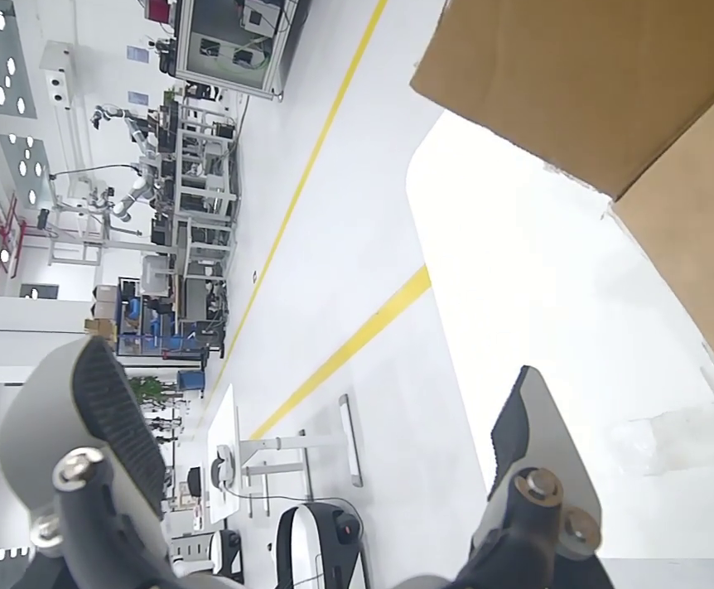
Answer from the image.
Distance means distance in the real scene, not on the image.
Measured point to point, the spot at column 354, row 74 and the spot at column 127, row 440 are 2.52 m apart.
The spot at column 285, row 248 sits 3.12 m from the camera.
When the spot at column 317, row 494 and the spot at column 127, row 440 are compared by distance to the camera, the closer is the spot at column 127, row 440.
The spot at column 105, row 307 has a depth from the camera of 5.36 m.
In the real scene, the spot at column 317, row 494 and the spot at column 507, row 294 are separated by 2.24 m, point to point.
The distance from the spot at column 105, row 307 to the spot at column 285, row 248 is 3.83 m.
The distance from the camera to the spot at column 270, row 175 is 3.58 m.
